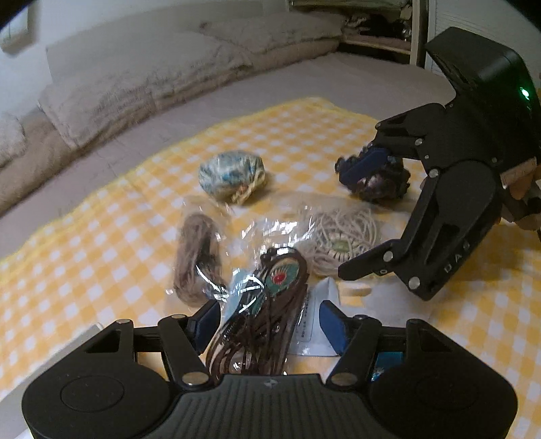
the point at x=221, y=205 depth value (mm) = 309
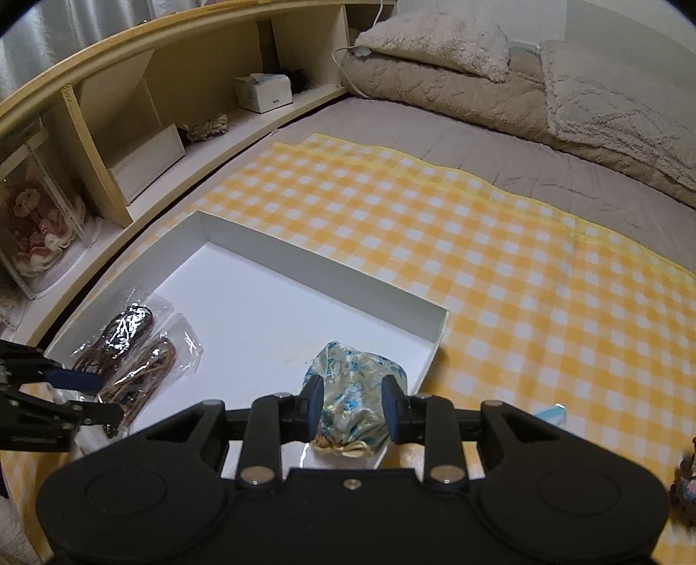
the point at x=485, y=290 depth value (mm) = 335
